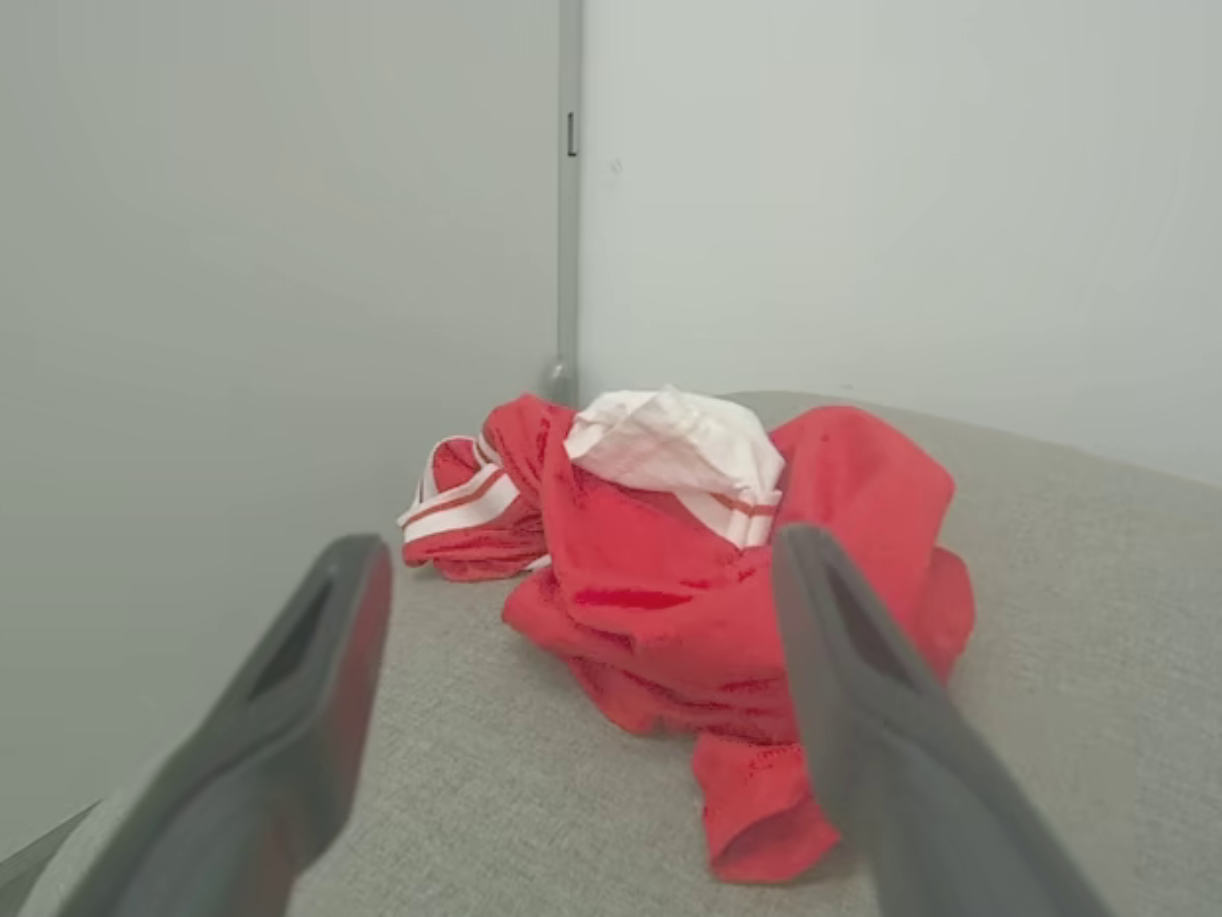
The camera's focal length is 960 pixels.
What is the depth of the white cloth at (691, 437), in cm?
35.3
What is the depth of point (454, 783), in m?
0.303
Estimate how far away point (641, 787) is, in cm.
29.8
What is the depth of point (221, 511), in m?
0.633
